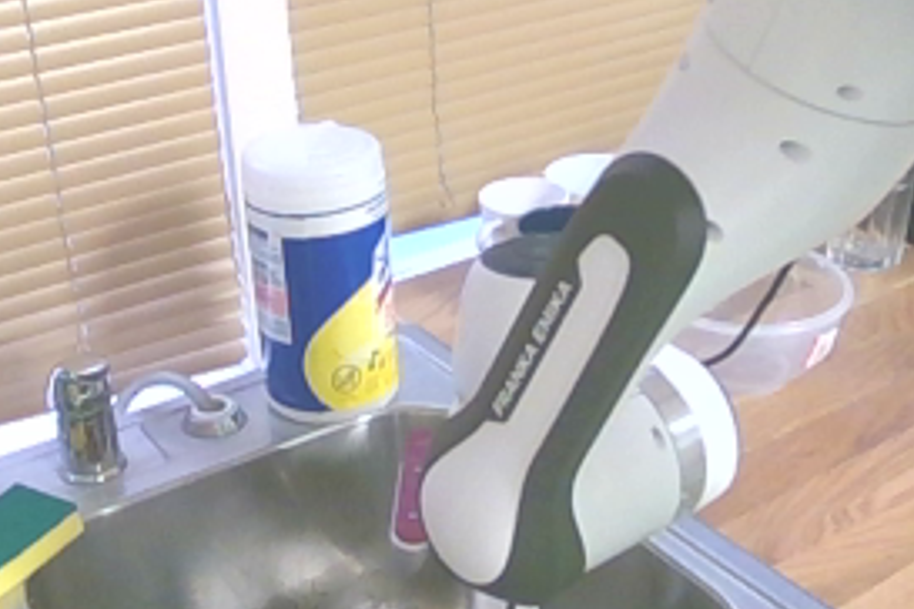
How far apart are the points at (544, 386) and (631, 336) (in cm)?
5.7
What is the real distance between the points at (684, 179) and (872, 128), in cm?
7.6
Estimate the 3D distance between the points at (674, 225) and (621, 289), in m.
0.039
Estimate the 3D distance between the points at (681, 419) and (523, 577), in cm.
12.0
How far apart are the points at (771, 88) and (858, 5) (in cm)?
4.9
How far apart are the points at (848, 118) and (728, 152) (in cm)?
4.9
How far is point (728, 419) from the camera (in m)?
0.698
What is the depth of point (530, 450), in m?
0.616
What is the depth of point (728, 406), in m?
0.701
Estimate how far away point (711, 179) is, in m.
0.546
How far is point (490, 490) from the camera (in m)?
0.632
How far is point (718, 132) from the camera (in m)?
0.546
